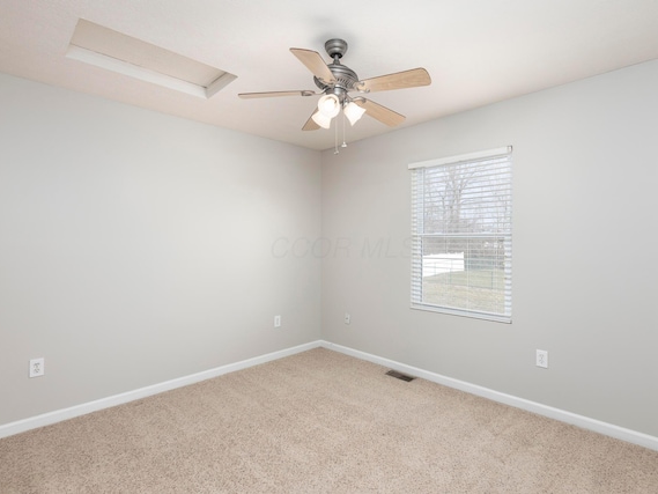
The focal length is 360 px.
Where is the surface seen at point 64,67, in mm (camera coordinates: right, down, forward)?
(-1715, -1164, 2405)

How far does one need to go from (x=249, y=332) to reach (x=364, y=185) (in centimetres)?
201

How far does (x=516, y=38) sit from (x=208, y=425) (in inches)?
124

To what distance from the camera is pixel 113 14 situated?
6.06 feet

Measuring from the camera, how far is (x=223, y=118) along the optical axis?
10.9 feet

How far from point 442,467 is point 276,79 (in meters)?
2.68

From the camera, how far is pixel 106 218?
115 inches

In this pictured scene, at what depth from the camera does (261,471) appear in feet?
6.82

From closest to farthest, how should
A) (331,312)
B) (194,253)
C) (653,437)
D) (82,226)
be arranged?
(653,437), (82,226), (194,253), (331,312)

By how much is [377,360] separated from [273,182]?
2247 millimetres

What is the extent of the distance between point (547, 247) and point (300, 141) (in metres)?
2.71

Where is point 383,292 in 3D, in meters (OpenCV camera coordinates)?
(0.58, 0.48, 3.79)

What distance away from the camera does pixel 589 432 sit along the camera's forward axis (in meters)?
2.38

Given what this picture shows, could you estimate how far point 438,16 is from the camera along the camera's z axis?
5.89 ft

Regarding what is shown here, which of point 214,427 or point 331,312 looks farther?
point 331,312

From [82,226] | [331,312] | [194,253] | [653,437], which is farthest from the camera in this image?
[331,312]

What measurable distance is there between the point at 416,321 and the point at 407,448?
1.39 m

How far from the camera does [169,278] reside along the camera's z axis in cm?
328

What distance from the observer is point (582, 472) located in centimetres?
198

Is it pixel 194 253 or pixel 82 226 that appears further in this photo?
pixel 194 253

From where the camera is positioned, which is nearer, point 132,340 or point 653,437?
point 653,437

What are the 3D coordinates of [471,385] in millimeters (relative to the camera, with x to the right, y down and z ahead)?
(1228, 1194, 3043)

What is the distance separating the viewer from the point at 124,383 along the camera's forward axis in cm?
302
